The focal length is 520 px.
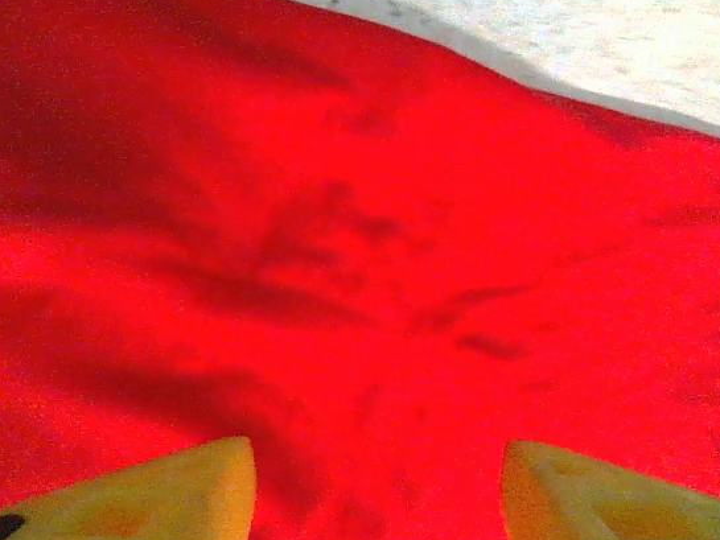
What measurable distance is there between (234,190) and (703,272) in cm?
21.3

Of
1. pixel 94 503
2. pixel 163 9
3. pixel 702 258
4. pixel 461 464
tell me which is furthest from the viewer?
pixel 702 258

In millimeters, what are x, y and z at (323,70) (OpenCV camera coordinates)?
(-11, -60, 155)

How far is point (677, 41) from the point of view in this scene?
20.8cm

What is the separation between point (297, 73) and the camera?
15.3 centimetres

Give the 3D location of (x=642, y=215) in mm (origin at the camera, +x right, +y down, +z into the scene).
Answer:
(119, -23, 213)

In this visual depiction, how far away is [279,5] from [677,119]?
173 millimetres

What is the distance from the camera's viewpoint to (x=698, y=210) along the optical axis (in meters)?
0.224

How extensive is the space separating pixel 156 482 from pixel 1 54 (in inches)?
4.75

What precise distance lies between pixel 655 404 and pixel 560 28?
6.88 inches

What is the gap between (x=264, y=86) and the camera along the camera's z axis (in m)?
0.151

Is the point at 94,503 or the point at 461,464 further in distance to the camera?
the point at 461,464

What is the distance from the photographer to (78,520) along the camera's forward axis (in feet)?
0.214

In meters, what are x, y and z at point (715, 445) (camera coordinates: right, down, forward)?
(0.187, 0.092, 0.262)

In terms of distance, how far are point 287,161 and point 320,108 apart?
19 millimetres

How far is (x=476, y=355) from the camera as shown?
19.4 cm

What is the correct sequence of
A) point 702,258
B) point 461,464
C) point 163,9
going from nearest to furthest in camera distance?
point 163,9 → point 461,464 → point 702,258

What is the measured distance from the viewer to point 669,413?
0.244 m

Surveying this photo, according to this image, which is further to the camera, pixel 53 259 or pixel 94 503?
pixel 53 259

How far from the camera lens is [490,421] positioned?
203mm

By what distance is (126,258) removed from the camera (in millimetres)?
148

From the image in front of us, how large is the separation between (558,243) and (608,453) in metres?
0.110

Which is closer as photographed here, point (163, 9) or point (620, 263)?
point (163, 9)
